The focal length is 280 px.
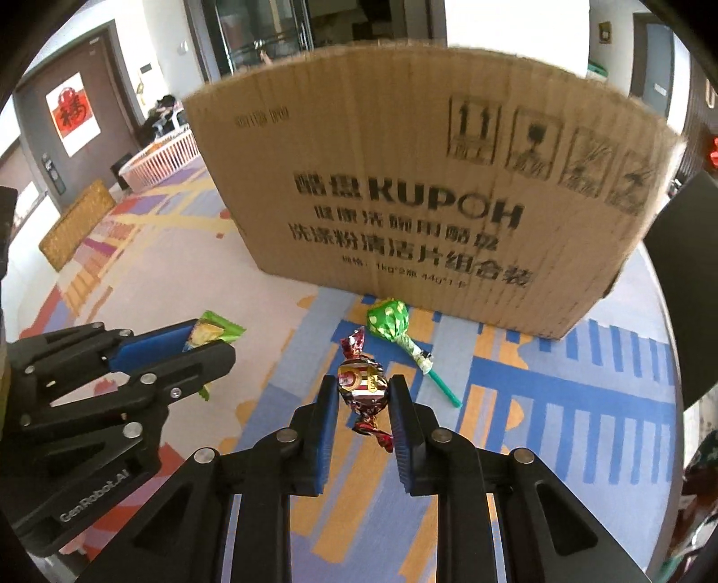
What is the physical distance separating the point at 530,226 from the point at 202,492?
0.141 meters

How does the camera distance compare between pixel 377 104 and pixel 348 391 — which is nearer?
pixel 377 104

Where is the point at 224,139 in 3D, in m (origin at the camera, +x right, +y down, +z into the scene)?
(-0.070, -0.086, 0.108)

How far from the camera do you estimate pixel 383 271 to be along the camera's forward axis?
0.157 meters

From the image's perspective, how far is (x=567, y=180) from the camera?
0.070m

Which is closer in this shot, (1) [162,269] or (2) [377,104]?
(2) [377,104]

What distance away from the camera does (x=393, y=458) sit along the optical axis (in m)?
0.128

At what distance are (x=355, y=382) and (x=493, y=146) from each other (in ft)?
0.339

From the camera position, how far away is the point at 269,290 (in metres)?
0.204

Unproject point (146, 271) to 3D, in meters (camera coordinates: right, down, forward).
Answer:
(-0.255, -0.045, 0.251)

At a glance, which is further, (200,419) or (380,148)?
(200,419)

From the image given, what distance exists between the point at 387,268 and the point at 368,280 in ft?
0.066

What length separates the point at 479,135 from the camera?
0.073 metres

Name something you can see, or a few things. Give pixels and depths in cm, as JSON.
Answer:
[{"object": "green lollipop", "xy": [394, 330], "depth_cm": 15.3}, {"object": "large cardboard box", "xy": [426, 201], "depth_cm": 10.6}]

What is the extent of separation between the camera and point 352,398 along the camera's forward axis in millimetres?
108

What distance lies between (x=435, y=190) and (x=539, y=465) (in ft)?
0.335

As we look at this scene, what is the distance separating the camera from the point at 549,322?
136mm

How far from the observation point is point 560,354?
5.70 inches
